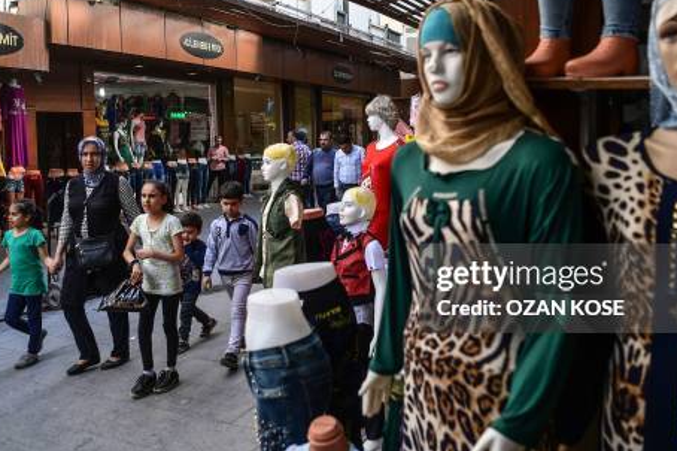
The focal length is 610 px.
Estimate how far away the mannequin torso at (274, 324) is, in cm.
233.4
